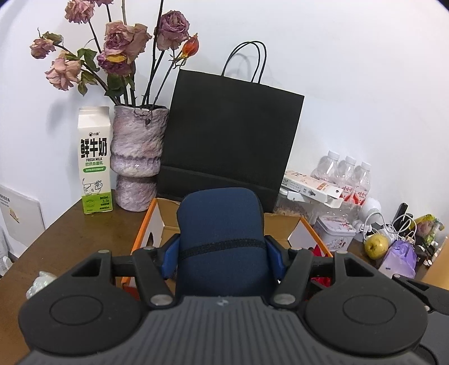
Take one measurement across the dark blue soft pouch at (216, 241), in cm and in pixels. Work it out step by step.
Physical size: about 5.6 cm
Opposite edges: (179, 242), (265, 241)
Size in the image = sqrt((265 - 179)^2 + (242 - 241)^2) = 86 px
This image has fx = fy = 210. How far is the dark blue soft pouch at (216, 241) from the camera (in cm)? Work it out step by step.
Distance from the camera = focal length * physical size / size in the image = 210 * 5.6 / 86 = 13.7 cm
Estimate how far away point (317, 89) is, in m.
0.46
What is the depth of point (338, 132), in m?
0.49
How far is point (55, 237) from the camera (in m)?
0.30
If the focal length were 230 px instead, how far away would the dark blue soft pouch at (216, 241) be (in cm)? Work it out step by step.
Distance from the camera = focal length * physical size / size in the image = 230 * 5.6 / 86 = 15.0 cm
